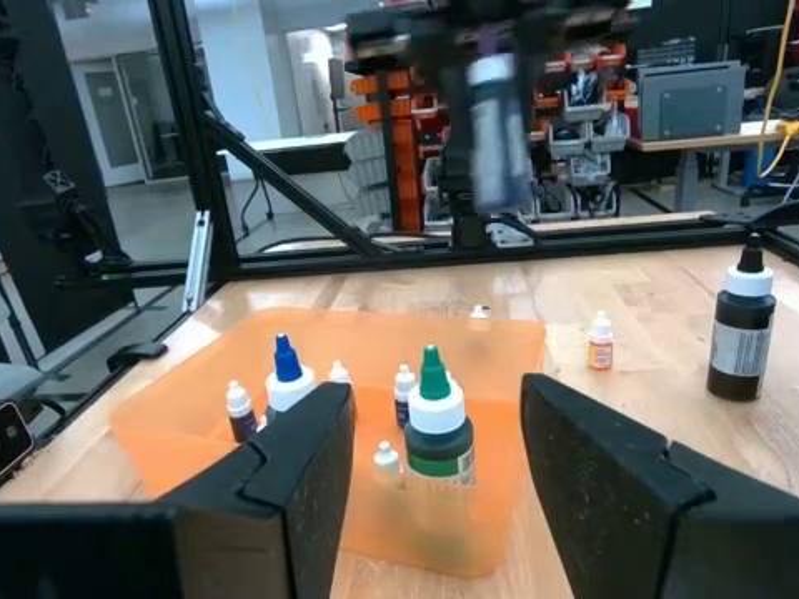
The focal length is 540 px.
closer to the fingers: the white label located at (741, 343) or the blue-tipped bottle located at (290, 381)
Options: the white label | the blue-tipped bottle

the blue-tipped bottle

